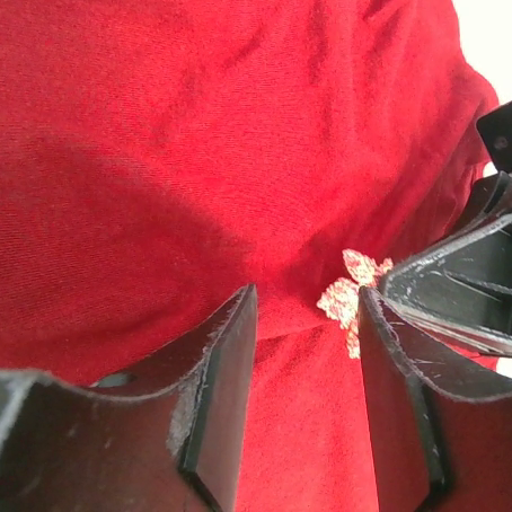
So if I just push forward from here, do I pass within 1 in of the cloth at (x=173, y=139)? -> no
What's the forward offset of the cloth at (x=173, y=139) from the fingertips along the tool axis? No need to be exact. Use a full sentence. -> The approach depth from the fingertips to the cloth at (x=173, y=139) is about 0.04 m.
